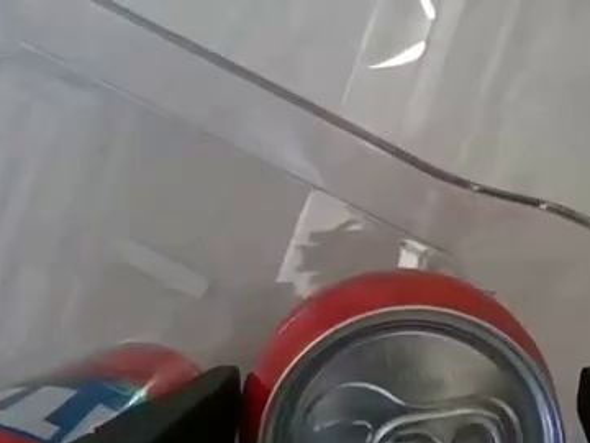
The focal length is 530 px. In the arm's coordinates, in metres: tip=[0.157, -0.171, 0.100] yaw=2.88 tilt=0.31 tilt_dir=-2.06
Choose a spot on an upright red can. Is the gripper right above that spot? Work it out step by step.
Upright red can: at (405, 435)
Where the gripper would land: (418, 392)
Gap right in the image ≈ -0.005 m
Gap up in the image ≈ -0.004 m
Image right, in the arm's axes = (cos(yaw), sin(yaw)) = (cos(2.88), sin(2.88)) = (-0.966, 0.259)
Image up, in the arm's axes = (-sin(yaw), cos(yaw)) = (-0.259, -0.966)
Move = gap right · image right + gap up · image up = -0.005 · (-0.966, 0.259) + (-0.004) · (-0.259, -0.966) = (0.006, 0.003) m
New position = tip + move = (0.157, -0.171) + (0.006, 0.003) = (0.163, -0.168) m
Distance to move = √(0.006² + 0.003²) = 0.007 m
Lined up (within 0.02 m)? 0.007 < 0.02, so yes
